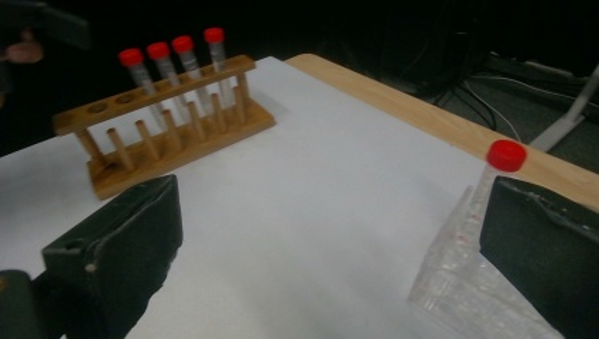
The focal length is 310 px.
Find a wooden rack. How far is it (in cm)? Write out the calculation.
Location: (140, 160)
Endpoints: (88, 153), (249, 97)
Size in the image = √((249 − 88)² + (153 − 97)²) = 170 px
Real size ≈ 21.6 cm
Distance from the camera = focal length × real size / size in the image = 310 × 21.6 / 170 = 39.4 cm
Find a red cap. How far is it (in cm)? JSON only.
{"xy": [506, 156], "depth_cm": 18.8}
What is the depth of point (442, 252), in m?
0.205
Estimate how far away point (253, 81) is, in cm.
55.2
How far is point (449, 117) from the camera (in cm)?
46.8
